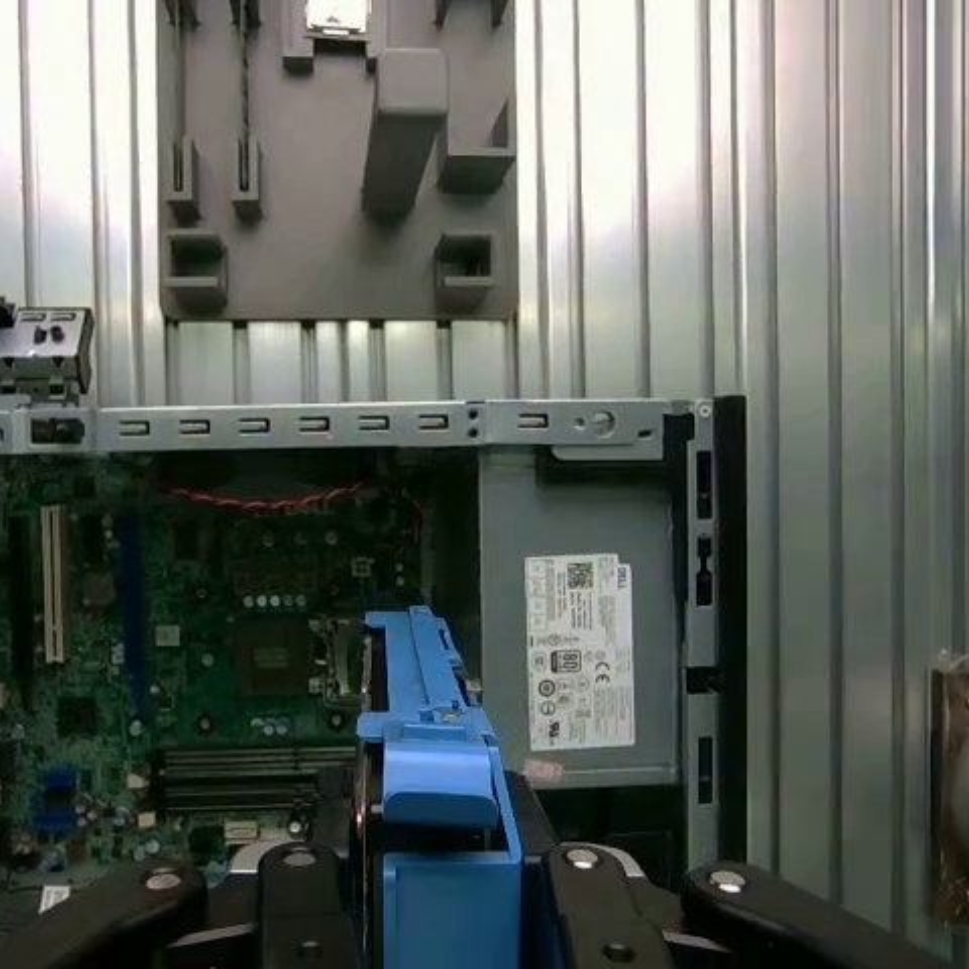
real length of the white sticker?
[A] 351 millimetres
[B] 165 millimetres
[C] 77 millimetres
C
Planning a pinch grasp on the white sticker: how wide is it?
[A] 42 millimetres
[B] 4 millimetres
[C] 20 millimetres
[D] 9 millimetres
A
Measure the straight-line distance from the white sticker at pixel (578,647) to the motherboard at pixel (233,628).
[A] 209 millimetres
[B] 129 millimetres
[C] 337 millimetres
A
